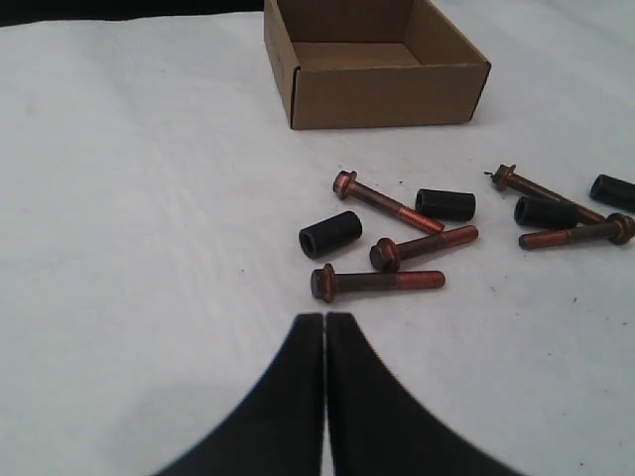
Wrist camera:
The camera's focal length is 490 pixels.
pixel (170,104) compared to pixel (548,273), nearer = pixel (548,273)
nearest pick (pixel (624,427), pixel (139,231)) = pixel (624,427)
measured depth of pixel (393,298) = 10 inches
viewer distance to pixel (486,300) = 11 inches
